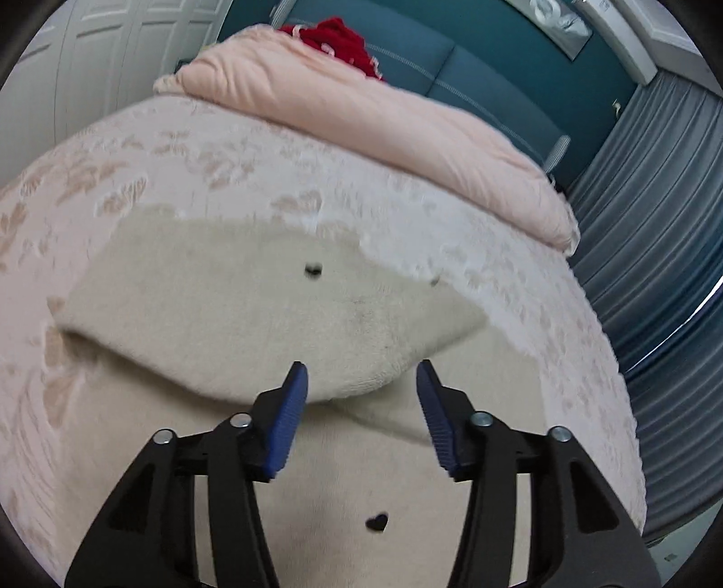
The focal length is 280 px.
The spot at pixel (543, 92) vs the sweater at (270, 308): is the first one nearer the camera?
No.
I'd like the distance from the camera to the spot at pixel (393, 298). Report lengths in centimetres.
35.0 cm.
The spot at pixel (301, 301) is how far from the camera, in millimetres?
290 mm.
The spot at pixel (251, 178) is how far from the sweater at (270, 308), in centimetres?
25.0 cm.
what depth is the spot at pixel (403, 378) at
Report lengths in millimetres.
276 mm.
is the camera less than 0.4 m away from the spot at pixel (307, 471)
Yes.
